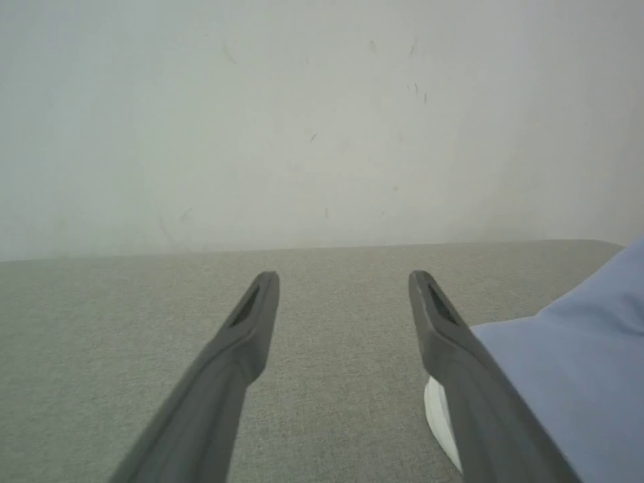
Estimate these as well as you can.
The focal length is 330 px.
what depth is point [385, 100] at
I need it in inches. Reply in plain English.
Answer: 19.6 inches from the camera.
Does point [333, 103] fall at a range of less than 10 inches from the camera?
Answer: No.
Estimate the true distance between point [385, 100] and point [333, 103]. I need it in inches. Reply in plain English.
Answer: Looks like 3.2 inches.
